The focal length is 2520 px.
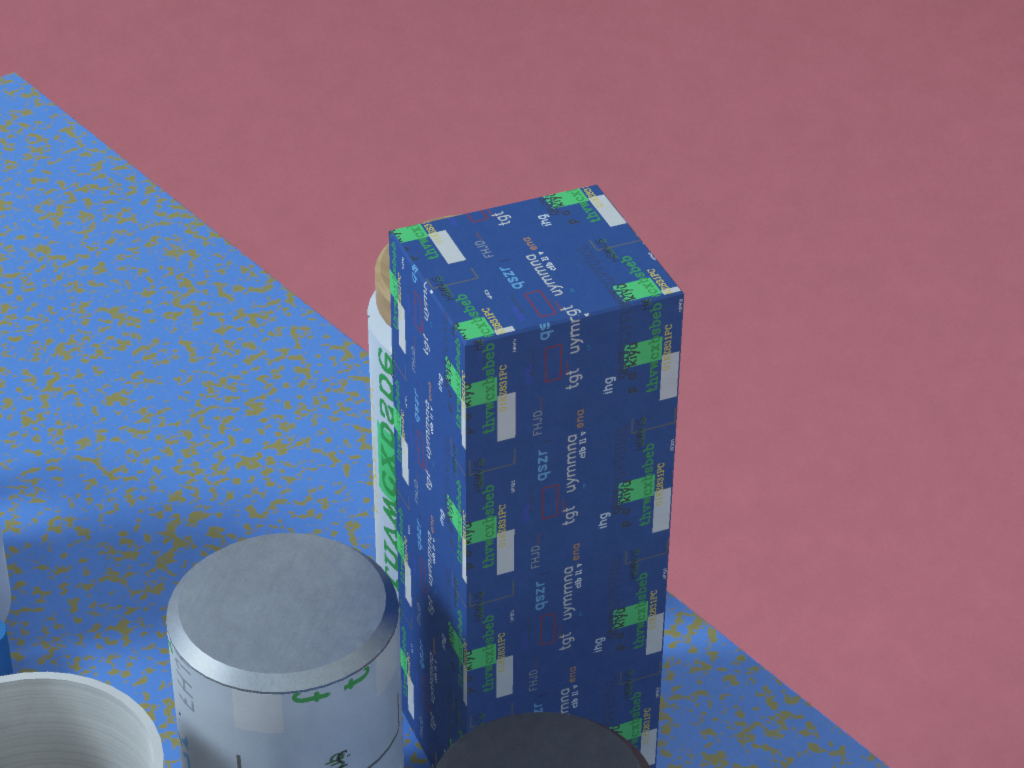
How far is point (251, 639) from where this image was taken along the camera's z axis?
788mm

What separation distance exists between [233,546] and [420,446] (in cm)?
7.1

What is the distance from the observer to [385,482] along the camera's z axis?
92.5cm

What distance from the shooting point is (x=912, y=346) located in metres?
2.548

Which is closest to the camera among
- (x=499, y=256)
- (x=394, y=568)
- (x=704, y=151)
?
(x=499, y=256)

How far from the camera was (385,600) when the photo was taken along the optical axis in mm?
803

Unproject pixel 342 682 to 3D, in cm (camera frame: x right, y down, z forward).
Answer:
(-5.3, 9.3, 78.2)

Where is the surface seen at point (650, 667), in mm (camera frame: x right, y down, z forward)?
(47, 96, 857)

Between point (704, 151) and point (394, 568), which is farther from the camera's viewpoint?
point (704, 151)

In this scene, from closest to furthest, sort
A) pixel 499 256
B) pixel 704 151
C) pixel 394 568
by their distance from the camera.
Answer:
pixel 499 256 < pixel 394 568 < pixel 704 151

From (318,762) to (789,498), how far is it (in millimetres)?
1593

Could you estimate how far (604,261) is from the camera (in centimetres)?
77.6

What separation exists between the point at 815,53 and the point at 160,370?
6.679ft

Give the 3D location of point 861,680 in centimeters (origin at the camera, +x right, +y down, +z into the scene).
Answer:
(30.0, 25.5, 216.7)

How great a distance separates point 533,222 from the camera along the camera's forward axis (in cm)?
79.2

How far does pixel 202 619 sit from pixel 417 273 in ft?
0.428

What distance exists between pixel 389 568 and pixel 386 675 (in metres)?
0.151

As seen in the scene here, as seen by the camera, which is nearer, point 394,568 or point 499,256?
point 499,256

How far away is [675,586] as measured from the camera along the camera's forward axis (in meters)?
2.260

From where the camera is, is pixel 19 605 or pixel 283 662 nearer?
pixel 283 662

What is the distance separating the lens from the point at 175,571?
0.978 metres

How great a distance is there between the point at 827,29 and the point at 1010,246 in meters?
0.486

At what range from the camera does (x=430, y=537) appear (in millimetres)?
826
